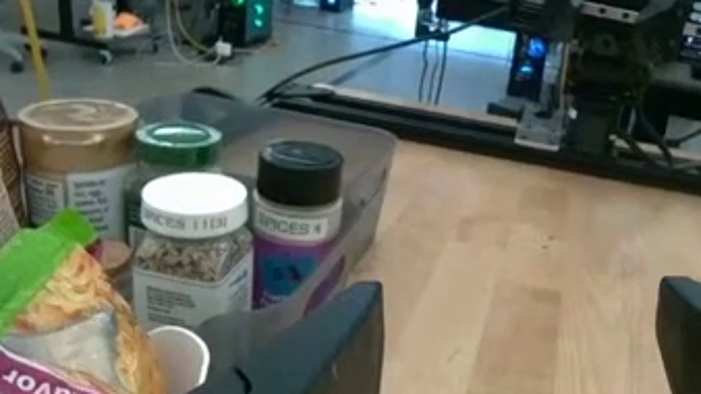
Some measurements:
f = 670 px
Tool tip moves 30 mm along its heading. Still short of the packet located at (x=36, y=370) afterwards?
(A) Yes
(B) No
A
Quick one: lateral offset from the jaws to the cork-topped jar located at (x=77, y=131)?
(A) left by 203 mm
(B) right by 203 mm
A
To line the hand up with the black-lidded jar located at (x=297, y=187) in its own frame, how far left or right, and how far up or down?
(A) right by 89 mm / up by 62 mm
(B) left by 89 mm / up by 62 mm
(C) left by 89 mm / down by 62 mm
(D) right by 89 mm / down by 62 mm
C
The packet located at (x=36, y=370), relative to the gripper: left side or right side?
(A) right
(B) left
B
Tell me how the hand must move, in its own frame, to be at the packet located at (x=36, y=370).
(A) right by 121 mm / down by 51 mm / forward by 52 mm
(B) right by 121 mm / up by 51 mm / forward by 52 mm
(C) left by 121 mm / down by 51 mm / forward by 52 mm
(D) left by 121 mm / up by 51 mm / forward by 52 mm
C
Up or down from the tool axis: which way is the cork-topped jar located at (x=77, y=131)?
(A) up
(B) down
B
